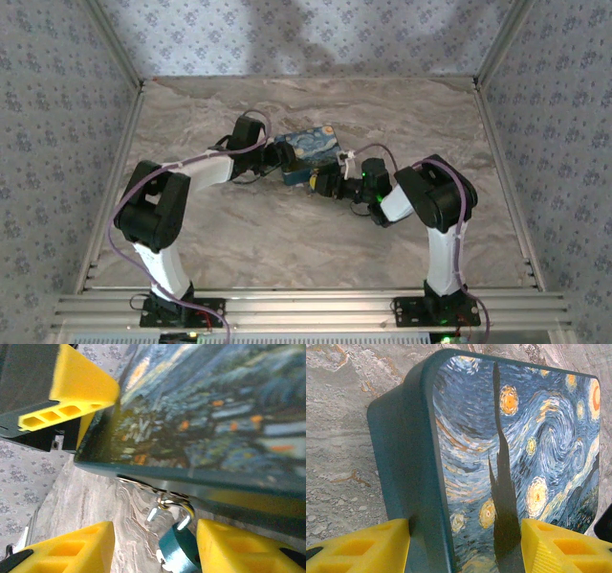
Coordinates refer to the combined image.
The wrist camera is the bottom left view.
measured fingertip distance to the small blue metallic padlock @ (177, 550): 0.7 in
